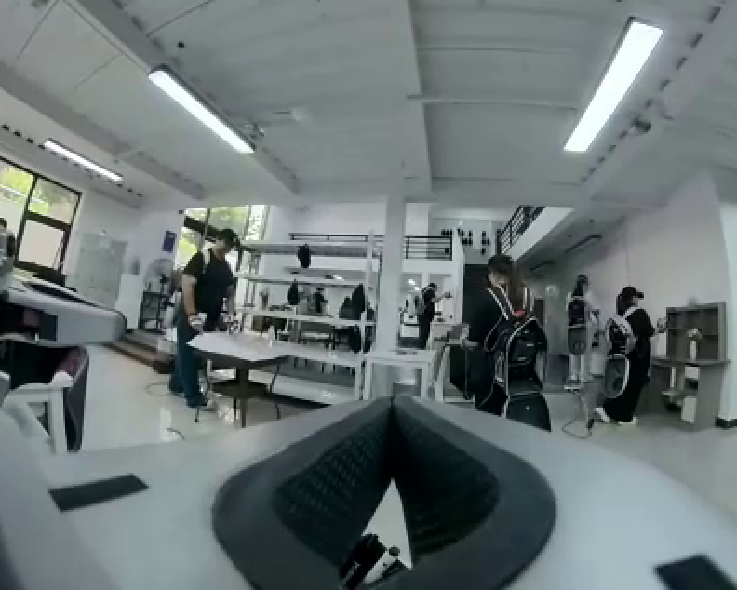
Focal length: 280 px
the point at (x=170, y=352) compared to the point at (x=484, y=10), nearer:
the point at (x=484, y=10)
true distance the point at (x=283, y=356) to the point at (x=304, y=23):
2.6 m
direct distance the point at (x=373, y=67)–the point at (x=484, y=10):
0.9 m
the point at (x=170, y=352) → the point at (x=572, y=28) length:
5.3 m
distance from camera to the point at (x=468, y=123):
2.2 m
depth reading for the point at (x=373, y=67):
1.7 m
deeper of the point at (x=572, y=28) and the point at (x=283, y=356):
the point at (x=283, y=356)
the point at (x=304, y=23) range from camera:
1.3 m
